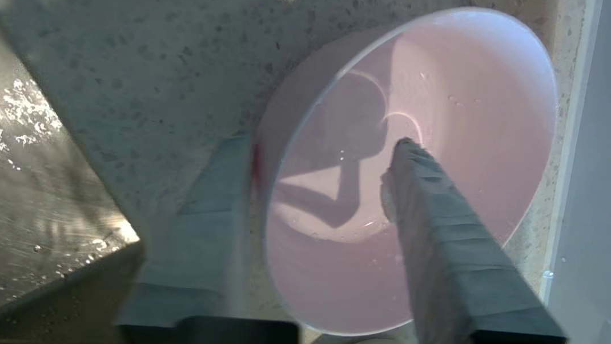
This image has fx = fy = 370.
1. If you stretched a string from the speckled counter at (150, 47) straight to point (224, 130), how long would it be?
Approx. 3.9 centimetres
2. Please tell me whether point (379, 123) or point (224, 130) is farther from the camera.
Point (379, 123)
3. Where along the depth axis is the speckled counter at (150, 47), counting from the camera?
Approx. 11.8 centimetres
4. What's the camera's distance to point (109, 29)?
Approx. 11.1 centimetres
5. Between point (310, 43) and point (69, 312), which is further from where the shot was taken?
Point (69, 312)
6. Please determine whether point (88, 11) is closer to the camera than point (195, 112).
Yes
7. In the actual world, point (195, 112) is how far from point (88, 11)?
Approx. 4.5 centimetres
